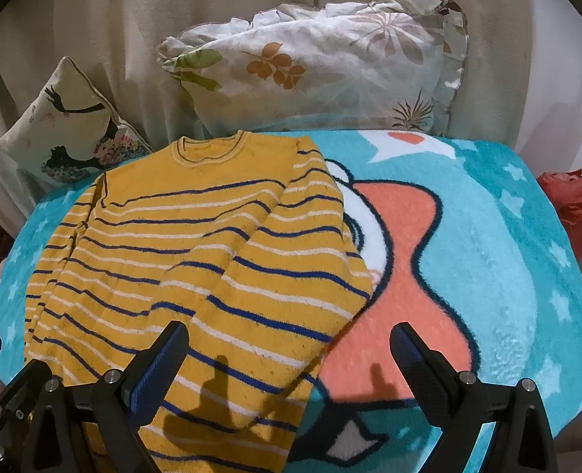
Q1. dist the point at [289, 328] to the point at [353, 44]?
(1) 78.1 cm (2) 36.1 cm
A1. (2) 36.1 cm

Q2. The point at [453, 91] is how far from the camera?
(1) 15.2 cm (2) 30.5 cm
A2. (2) 30.5 cm

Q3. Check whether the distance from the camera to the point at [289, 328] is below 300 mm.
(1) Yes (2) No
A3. (1) Yes

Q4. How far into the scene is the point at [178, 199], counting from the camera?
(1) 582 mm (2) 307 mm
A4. (2) 307 mm

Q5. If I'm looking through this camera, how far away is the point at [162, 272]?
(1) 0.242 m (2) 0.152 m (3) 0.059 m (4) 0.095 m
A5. (1) 0.242 m

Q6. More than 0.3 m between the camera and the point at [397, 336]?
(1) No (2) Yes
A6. (1) No

